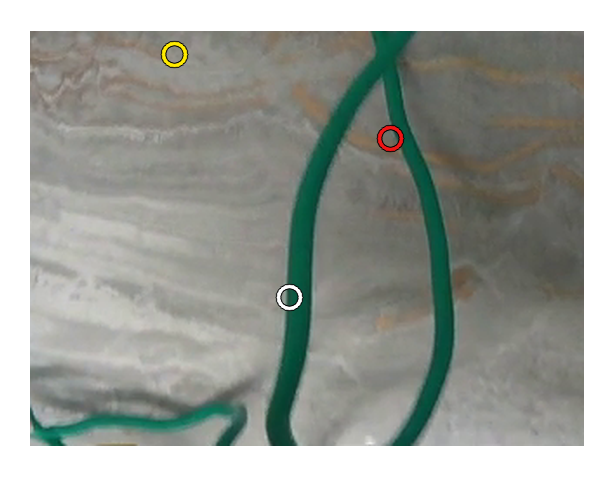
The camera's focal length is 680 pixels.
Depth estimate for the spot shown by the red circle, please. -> 12.8 cm
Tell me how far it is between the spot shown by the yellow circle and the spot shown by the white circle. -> 5.8 cm
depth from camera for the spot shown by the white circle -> 14.2 cm
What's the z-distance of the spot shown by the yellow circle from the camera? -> 14.8 cm
